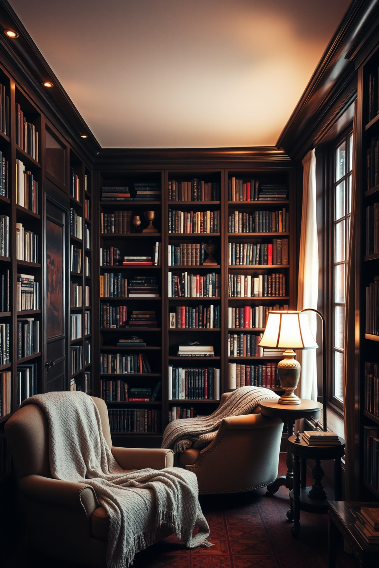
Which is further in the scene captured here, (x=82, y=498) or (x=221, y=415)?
(x=221, y=415)

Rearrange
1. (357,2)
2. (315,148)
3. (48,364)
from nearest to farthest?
(357,2)
(48,364)
(315,148)

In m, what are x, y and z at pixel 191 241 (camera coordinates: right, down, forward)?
(0.02, -0.45, 4.78)

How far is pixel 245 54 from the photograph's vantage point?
2.63m

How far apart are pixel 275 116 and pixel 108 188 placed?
1796 mm

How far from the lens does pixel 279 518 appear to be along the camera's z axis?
2.95 metres

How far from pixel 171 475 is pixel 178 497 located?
0.45 feet

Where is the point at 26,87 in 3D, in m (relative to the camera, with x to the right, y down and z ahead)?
(-0.99, -1.20, 2.75)

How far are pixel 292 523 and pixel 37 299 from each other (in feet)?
7.15

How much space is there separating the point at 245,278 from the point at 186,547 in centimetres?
254

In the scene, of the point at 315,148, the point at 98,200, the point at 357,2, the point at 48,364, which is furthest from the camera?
the point at 98,200

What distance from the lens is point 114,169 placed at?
449 cm

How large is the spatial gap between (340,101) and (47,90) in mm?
1926

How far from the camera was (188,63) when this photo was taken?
273cm

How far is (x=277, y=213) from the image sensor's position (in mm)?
4496

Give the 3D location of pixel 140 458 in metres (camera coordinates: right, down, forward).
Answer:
(-0.30, 1.09, 2.81)

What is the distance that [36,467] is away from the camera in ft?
7.68

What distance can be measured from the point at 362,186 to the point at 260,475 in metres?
2.07

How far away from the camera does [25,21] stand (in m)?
2.33

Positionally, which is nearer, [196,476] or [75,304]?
[196,476]

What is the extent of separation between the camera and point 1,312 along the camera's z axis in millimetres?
2391

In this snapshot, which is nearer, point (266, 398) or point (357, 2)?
point (357, 2)

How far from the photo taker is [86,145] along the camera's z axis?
4109mm
